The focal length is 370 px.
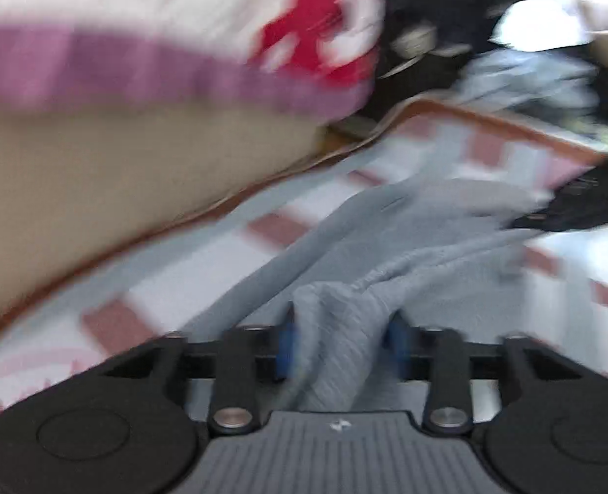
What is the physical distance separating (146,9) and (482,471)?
319mm

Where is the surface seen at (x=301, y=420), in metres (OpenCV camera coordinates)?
(-0.001, 0.033, 0.064)

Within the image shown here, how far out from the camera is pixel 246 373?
0.268 feet

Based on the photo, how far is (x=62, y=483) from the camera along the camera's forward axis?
4.1 centimetres

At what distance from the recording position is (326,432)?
60 millimetres

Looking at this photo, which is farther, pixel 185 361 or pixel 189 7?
pixel 189 7

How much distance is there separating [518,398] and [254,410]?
5.4 centimetres

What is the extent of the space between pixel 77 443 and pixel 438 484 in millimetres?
63

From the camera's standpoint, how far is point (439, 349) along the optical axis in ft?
0.297

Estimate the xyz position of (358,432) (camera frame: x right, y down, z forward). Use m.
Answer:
(0.009, 0.033, 0.060)

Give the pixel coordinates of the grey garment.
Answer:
(383, 257)

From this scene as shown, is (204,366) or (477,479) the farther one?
(204,366)

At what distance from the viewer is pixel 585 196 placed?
0.603 feet

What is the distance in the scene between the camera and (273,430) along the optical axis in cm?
6.1

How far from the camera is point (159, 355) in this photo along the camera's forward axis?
91mm

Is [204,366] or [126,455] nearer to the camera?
[126,455]

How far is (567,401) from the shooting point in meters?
0.056
